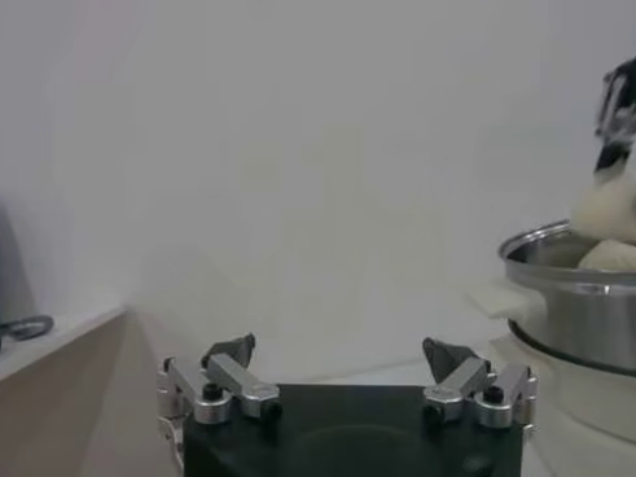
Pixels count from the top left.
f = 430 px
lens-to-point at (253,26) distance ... 28 inches.
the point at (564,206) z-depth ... 26 inches.
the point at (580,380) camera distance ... 12 inches.
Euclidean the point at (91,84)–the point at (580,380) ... 33 inches.
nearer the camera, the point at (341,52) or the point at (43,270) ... The point at (341,52).
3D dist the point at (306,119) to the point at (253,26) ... 7 inches.
